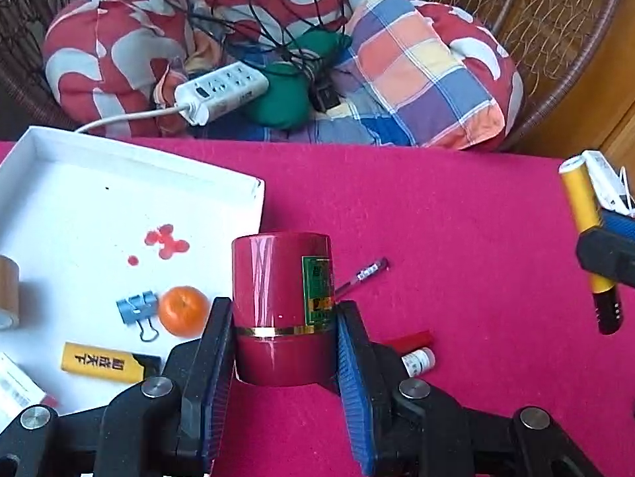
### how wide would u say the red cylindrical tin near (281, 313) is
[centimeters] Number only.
2.7

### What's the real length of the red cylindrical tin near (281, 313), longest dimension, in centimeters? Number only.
4.1

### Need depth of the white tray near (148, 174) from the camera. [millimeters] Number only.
386

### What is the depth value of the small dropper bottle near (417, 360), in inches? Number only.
12.7

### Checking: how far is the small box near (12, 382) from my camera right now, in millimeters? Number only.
221

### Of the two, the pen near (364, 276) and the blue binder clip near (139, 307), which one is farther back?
pen

